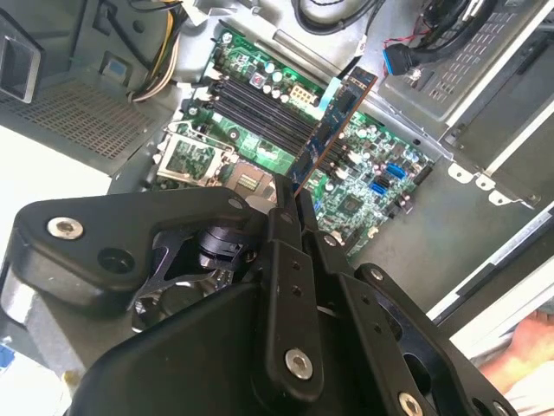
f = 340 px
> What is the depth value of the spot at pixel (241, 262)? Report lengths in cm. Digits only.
11.3
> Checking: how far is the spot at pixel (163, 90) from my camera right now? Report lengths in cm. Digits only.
32.3
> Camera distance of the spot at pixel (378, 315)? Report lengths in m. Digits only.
0.087
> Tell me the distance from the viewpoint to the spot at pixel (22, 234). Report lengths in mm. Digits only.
64
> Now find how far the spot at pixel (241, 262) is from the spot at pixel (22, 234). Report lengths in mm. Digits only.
63
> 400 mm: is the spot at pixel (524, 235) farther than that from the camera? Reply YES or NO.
NO.
